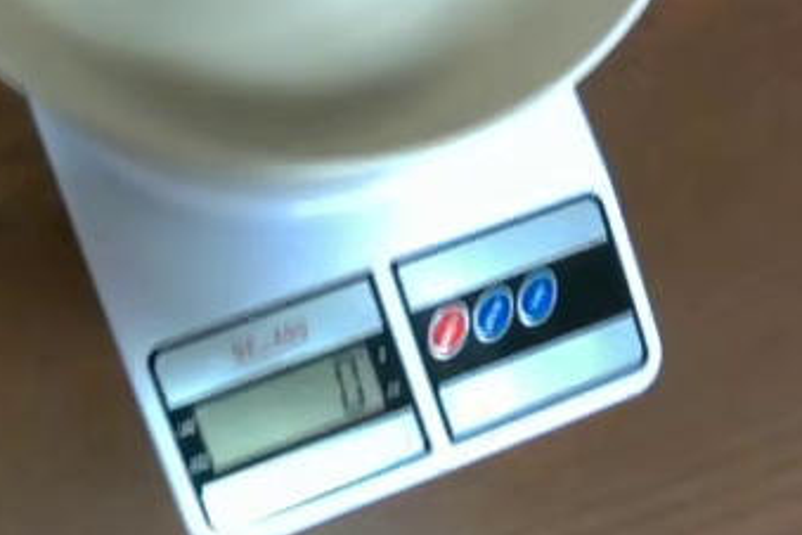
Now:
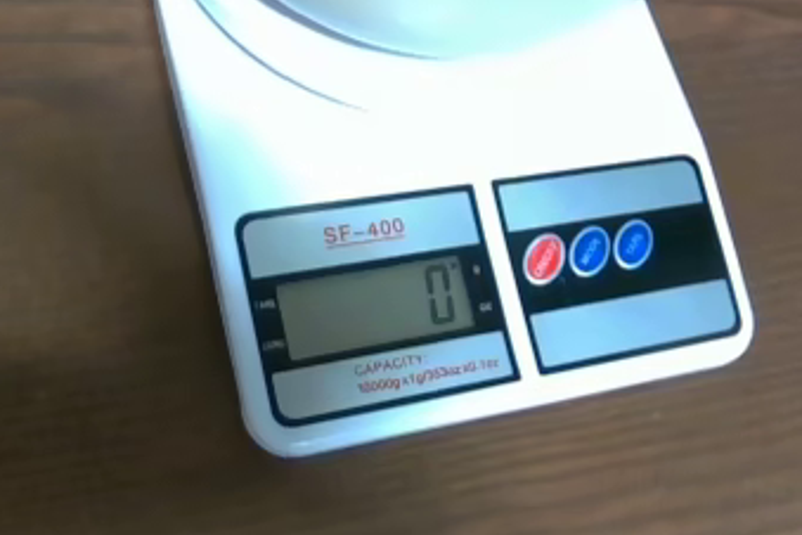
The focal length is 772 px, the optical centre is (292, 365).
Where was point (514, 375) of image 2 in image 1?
[425, 449]
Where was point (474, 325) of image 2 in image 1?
[384, 408]
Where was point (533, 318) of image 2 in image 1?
[441, 390]
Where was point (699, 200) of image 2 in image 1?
[604, 238]
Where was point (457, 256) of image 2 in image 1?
[364, 347]
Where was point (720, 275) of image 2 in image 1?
[626, 310]
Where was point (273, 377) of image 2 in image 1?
[202, 491]
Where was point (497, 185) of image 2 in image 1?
[397, 267]
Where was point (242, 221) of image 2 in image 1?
[154, 354]
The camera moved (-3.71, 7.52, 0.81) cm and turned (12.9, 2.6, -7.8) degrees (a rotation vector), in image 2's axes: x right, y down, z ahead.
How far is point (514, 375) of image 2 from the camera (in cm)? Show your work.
In image 1: (425, 449)
Lens distortion: small
With the camera's turn undone = (425, 449) rotated by (-12.9, -2.6, 7.8) degrees = (370, 647)
Parallax in y = 647 − 375 = 272 px
Pixels from centre = 647 − 365 = 282 px
Depth = (focal length × move down − pixels from centre × move ahead) / parallax = (772 × 7.52 − 282 × 0.81) / 272 = (5805.44 − 228.42) / 272 = 5577.02 / 272 = 20.5 cm
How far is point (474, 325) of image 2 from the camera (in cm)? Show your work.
In image 1: (384, 408)
Lens distortion: small
With the camera's turn undone = (384, 408) rotated by (-12.9, -2.6, 7.8) degrees = (333, 597)
Parallax in y = 597 − 325 = 272 px
Pixels from centre = 597 − 365 = 232 px
Depth = (focal length × move down − pixels from centre × move ahead) / parallax = (772 × 7.52 − 232 × 0.81) / 272 = (5805.44 − 187.92) / 272 = 5617.52 / 272 = 20.7 cm
